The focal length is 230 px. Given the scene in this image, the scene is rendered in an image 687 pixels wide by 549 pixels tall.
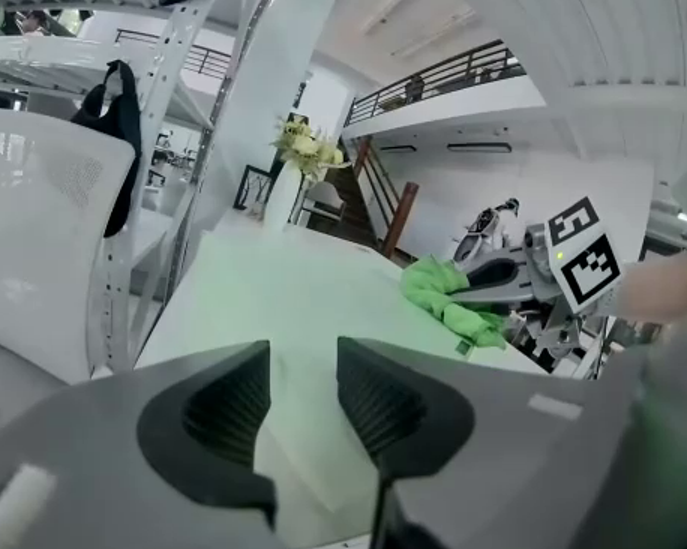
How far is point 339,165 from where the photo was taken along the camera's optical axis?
1.991 feet

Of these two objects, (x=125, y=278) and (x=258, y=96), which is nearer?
(x=125, y=278)

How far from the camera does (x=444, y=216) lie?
13.192ft

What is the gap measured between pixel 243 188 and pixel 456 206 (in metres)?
4.07

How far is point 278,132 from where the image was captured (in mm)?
536

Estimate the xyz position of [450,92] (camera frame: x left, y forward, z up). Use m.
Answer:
(-1.806, 2.734, 2.715)

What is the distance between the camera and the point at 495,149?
9.906 feet

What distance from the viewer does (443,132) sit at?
12.012 ft

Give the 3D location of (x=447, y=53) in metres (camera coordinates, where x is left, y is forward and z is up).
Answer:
(-2.177, 2.904, 3.950)

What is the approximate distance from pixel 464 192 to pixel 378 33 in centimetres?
372.7

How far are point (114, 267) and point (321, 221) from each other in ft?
8.95

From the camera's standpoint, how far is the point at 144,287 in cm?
55.6

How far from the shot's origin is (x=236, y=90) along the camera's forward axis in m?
0.53

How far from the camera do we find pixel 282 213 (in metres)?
0.59

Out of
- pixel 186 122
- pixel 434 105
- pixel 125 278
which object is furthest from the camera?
pixel 434 105

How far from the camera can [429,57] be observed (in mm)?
3220

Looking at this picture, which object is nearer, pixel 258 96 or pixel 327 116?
pixel 258 96

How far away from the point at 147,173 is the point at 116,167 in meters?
0.06

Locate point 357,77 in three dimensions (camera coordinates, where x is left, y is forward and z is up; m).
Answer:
(-0.522, 4.172, 4.620)

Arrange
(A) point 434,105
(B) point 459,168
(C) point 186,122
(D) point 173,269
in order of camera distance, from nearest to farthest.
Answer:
(C) point 186,122
(D) point 173,269
(A) point 434,105
(B) point 459,168

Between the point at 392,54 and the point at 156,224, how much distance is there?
603.9 cm

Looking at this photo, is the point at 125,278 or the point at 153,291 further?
the point at 153,291

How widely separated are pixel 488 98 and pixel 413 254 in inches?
119.55
